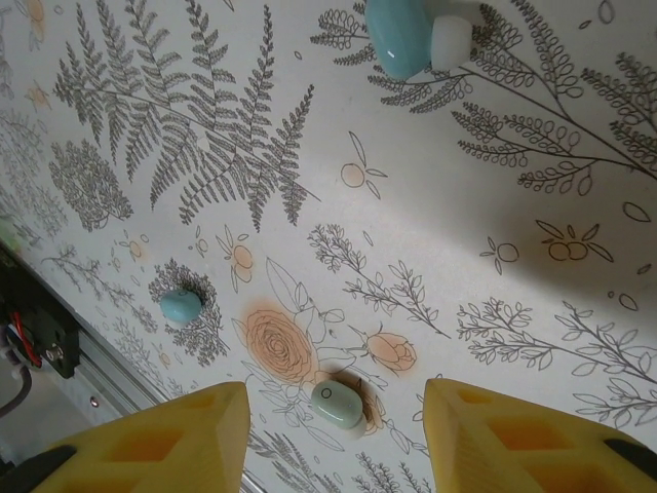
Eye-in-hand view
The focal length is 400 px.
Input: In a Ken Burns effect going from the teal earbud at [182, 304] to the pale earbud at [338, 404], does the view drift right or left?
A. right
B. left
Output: A. right
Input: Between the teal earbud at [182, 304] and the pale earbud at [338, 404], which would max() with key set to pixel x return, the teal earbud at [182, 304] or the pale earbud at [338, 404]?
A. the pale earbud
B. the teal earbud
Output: A. the pale earbud
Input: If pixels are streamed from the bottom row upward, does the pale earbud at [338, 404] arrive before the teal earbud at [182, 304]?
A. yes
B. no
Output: A. yes
